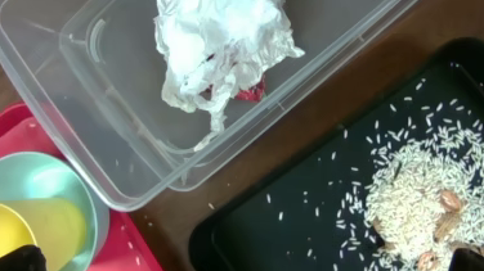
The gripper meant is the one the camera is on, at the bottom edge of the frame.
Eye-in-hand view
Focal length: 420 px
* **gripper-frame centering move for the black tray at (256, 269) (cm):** right: 0.8, down: 19.2
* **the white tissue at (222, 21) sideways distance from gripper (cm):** left: 2.0
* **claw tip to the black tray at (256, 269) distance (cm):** 27.2
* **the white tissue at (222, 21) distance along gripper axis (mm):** 241
